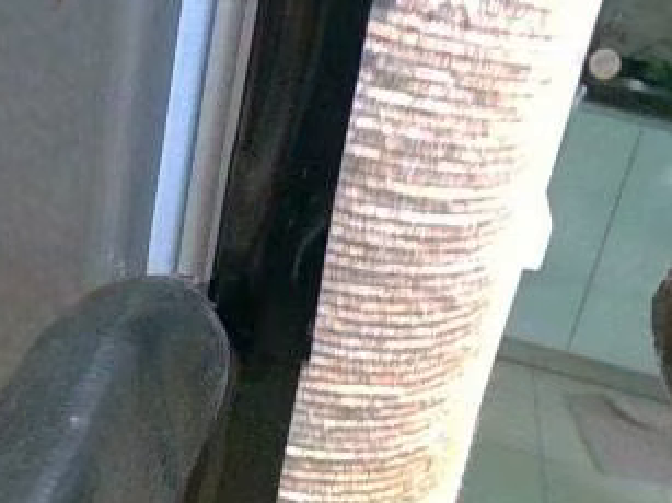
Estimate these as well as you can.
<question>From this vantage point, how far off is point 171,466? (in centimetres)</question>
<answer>About 8.8 centimeters.</answer>
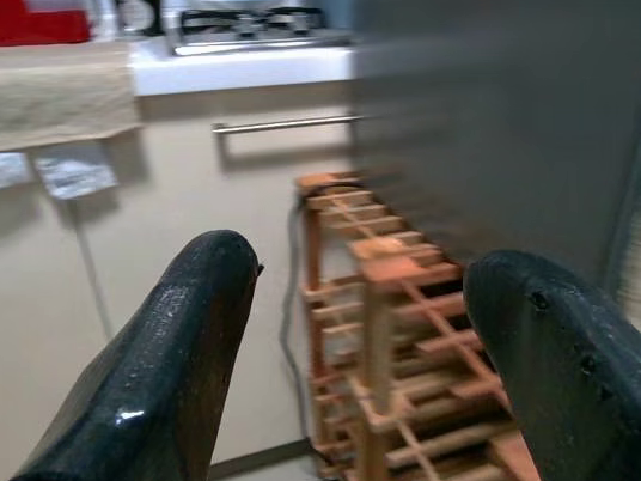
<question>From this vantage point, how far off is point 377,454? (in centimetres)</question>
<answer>About 58.5 centimeters.</answer>
